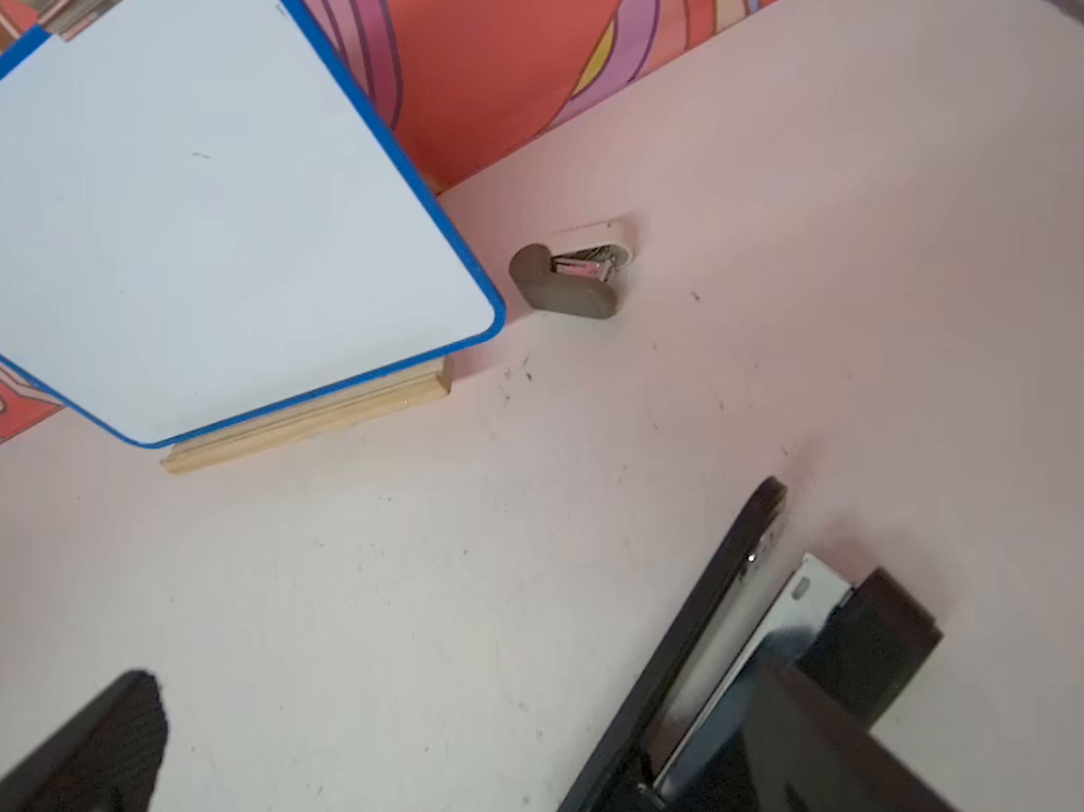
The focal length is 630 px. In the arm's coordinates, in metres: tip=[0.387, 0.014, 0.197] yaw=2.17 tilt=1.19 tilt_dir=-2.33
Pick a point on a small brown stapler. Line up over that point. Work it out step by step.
Small brown stapler: at (573, 269)
Spot straight below the gripper: (707, 806)
Offset right in the picture ≈ -0.024 m
Offset up in the picture ≈ 0.244 m
Picture right, in the arm's axes = (cos(yaw), sin(yaw)) = (cos(2.17), sin(2.17)) = (-0.564, 0.826)
Picture up, in the arm's axes = (-sin(yaw), cos(yaw)) = (-0.826, -0.564)
Move = offset right · picture right + offset up · picture up = -0.024 · (-0.564, 0.826) + 0.244 · (-0.826, -0.564) = (-0.188, -0.157) m
Target = tip + move = (0.387, 0.014) + (-0.188, -0.157) = (0.199, -0.143) m
Length of the move = √((-0.188)² + (-0.157)²) = 0.245 m
Lined up to begin with (within 0.02 m)? 0.245 ≥ 0.02, so no
